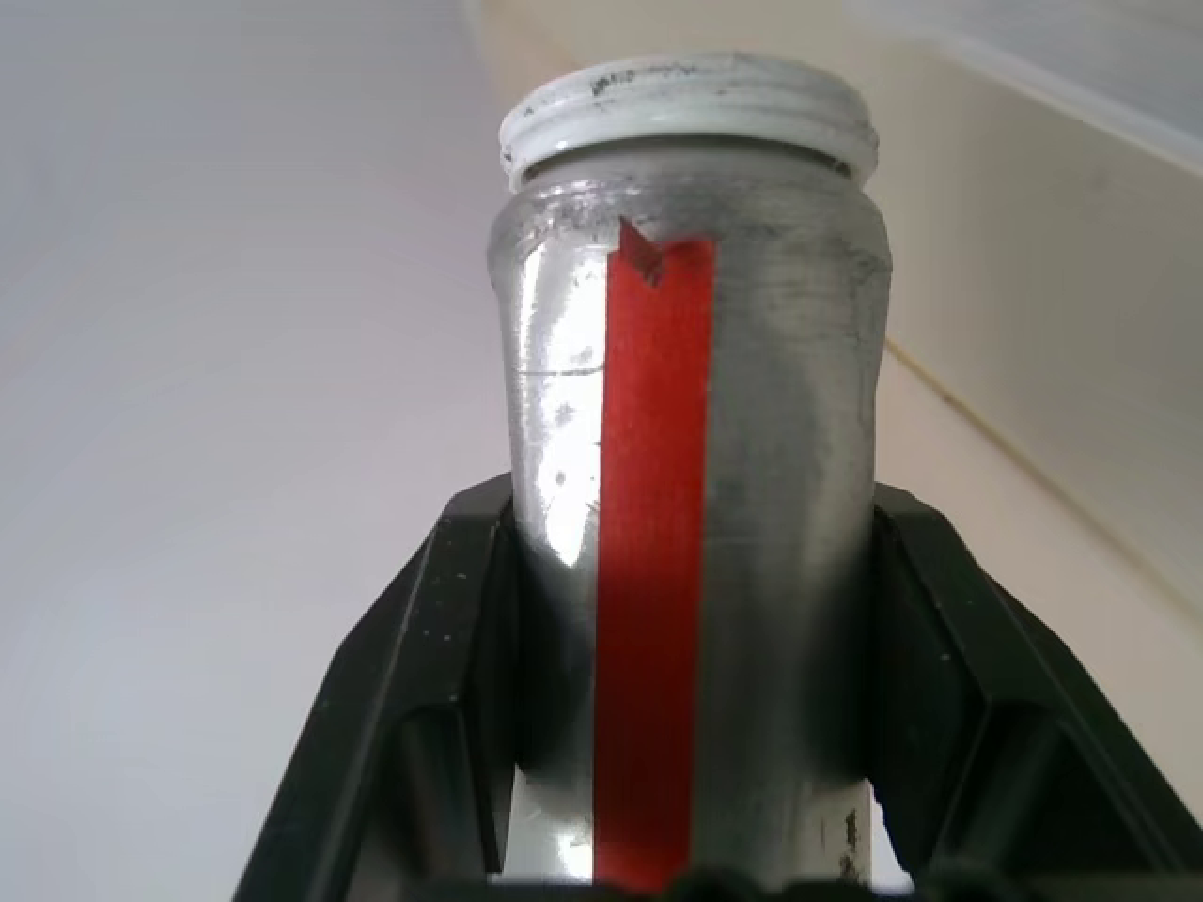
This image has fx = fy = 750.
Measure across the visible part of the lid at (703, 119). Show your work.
True size: about 3.6 cm
Edge pixels: (502, 122), (867, 117)
Apparent size = sqrt((867 - 502)^2 + (122 - 117)^2) = 365 px
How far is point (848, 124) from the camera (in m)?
0.07
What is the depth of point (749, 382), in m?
0.07
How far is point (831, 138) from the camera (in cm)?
7.1
